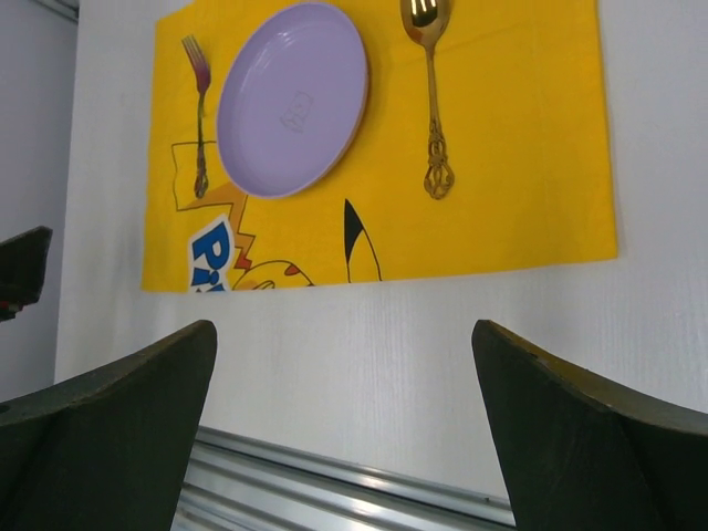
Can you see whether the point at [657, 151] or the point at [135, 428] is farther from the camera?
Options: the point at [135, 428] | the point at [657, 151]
the point at [657, 151]
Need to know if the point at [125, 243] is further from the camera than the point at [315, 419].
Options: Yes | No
Yes
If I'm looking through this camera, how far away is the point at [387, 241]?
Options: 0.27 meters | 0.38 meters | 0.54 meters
0.38 meters
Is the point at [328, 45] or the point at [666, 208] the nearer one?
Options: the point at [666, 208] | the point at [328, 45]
the point at [666, 208]
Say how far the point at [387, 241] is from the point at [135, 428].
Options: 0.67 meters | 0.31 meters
0.31 meters
